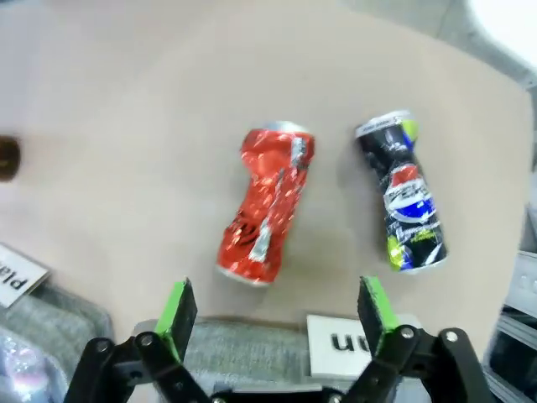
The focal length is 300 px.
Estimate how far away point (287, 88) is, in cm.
26.7
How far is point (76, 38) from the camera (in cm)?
26.2
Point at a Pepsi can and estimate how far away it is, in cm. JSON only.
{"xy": [403, 201], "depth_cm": 23.1}
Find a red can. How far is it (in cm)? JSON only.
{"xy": [266, 215], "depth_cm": 23.2}
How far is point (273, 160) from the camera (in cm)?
22.8
